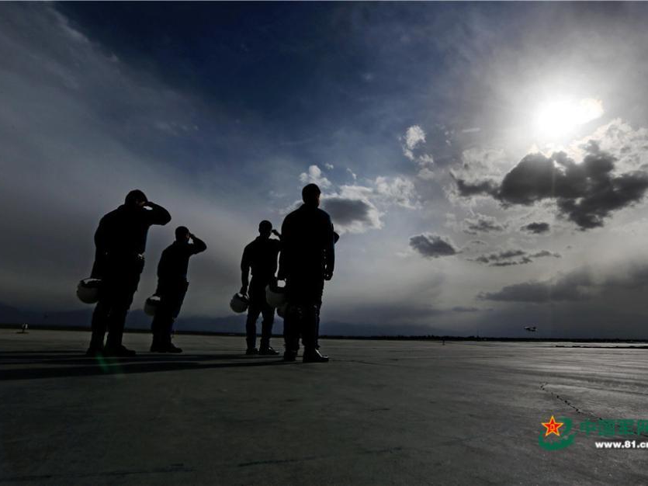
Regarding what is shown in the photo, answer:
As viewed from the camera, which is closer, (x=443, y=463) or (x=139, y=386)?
(x=443, y=463)

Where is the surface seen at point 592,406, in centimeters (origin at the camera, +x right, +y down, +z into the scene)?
(132, 80, 184)

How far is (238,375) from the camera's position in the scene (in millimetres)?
2635

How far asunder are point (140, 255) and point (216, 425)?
12.2 ft

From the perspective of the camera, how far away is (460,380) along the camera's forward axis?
266 centimetres

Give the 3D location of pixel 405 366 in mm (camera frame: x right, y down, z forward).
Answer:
(775, 1182, 3596)

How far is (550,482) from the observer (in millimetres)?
943

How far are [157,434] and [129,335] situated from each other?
16.2 m

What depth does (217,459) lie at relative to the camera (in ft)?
3.30

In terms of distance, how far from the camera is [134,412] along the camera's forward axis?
1.46 meters

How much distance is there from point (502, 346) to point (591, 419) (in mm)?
14762

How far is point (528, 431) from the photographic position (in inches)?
54.2

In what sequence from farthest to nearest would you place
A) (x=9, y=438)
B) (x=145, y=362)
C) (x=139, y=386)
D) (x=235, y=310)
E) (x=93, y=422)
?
(x=235, y=310)
(x=145, y=362)
(x=139, y=386)
(x=93, y=422)
(x=9, y=438)

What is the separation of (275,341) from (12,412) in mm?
12555

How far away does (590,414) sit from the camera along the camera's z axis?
1.65 m

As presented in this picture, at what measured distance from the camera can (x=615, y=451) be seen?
1.20 m

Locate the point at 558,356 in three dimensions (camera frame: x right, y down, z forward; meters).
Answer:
(4.31, 2.10, 6.90)

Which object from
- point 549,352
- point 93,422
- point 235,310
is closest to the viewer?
point 93,422

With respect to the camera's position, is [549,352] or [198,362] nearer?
[198,362]

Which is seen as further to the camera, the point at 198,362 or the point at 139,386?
the point at 198,362

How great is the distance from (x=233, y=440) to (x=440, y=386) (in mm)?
1601

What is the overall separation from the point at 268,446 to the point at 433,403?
98 centimetres

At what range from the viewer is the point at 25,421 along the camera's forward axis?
128 centimetres
